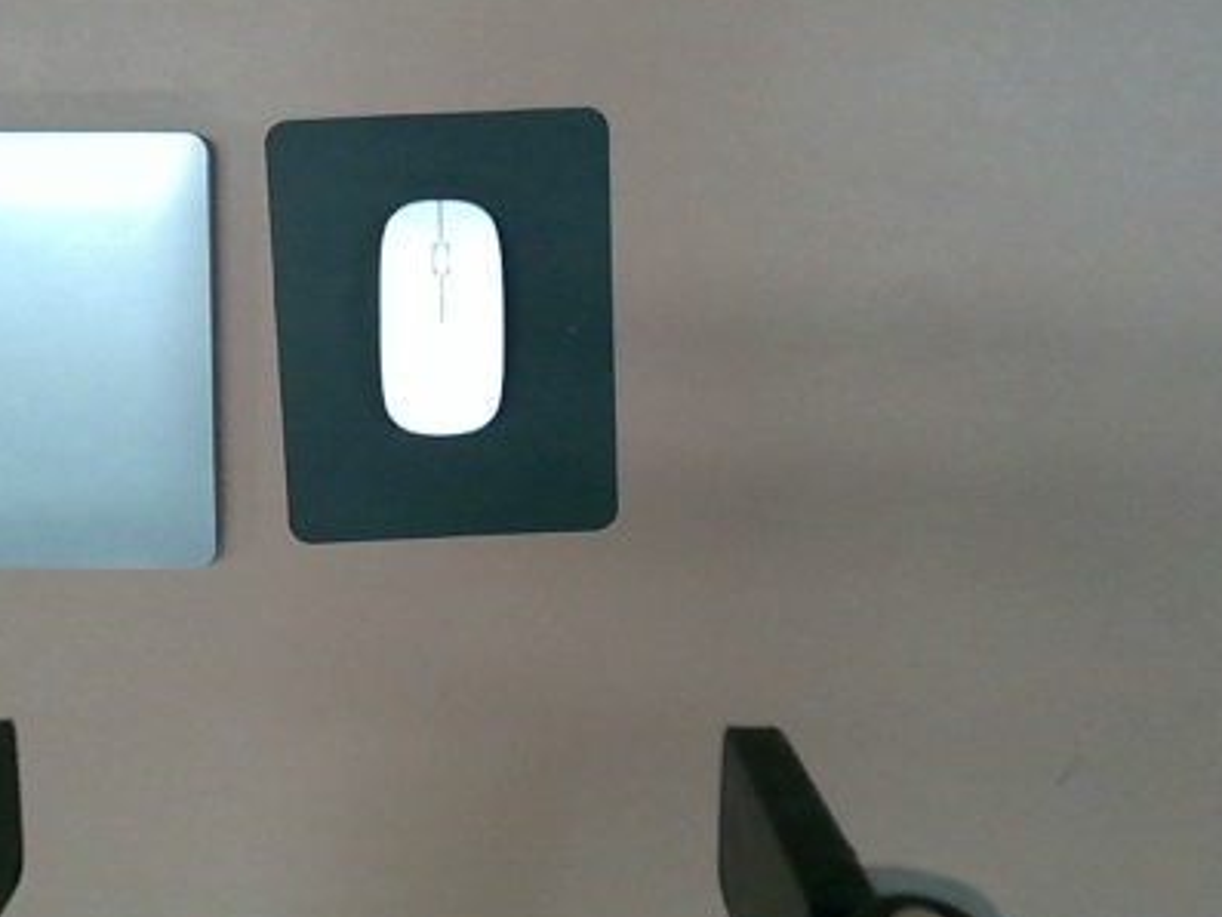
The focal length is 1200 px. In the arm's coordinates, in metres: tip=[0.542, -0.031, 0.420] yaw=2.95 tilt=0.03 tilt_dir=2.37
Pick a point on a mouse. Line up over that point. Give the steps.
Mouse: pixel (444, 315)
Where the gripper would land: (399, 376)
Offset right in the image ≈ 0.023 m
Offset up in the image ≈ 0.029 m
Image right, in the arm's axes = (cos(yaw), sin(yaw)) = (cos(2.95), sin(2.95)) = (-0.982, 0.190)
Image up, in the arm's axes = (-sin(yaw), cos(yaw)) = (-0.190, -0.982)
Move = offset right * image right + offset up * image up = 0.023 * (-0.982, 0.190) + 0.029 * (-0.190, -0.982) = (-0.028, -0.024) m
Target = tip + move = (0.542, -0.031) + (-0.028, -0.024) = (0.514, -0.055) m
Length of the move = sqrt((-0.028)^2 + (-0.024)^2) = 0.037 m
Lined up before the move (within 0.02 m)? 0.037 >= 0.02, so no
